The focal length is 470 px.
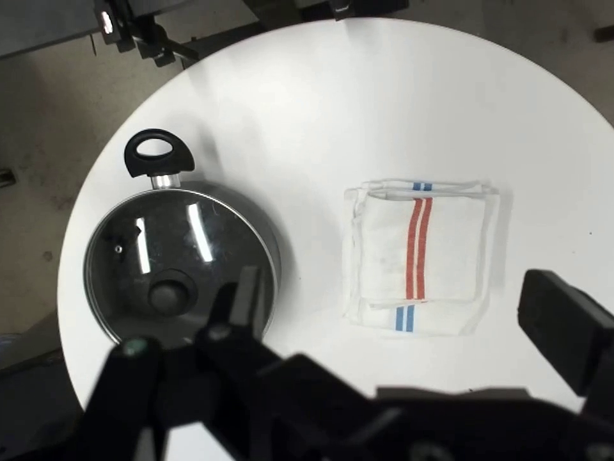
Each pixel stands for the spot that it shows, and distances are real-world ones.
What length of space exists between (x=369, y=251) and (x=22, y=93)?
1278mm

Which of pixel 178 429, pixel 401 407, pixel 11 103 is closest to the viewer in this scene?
pixel 401 407

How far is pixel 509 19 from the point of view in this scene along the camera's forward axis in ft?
4.145

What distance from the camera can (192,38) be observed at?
1.275m

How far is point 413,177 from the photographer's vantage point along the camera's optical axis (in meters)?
0.637

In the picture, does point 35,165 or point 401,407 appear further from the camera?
point 35,165

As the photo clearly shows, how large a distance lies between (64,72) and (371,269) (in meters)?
1.194

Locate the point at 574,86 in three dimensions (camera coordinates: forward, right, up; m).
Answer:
(1.294, 0.731, 0.395)

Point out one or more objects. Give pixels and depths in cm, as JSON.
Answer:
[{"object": "lid", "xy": [173, 237], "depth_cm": 63.2}]

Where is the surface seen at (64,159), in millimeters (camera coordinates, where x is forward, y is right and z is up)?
(1425, -739, 217)

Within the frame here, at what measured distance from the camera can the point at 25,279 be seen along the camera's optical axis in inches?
60.87

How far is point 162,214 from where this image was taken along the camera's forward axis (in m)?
0.615

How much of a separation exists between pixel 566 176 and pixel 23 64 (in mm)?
1450

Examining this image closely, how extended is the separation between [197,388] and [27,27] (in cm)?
49.1

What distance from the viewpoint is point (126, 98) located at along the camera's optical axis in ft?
4.462

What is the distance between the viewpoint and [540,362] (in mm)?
694

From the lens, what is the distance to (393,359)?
71.0 cm

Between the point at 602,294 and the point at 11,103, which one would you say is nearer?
the point at 602,294
